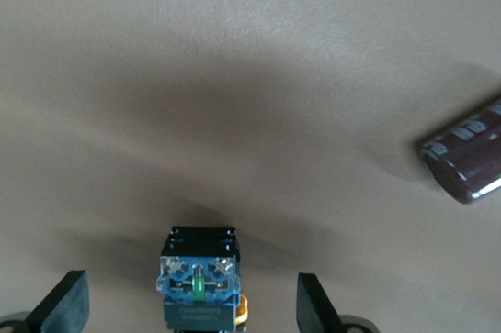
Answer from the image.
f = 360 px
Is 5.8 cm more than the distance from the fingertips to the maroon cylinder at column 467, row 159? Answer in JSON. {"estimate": false}
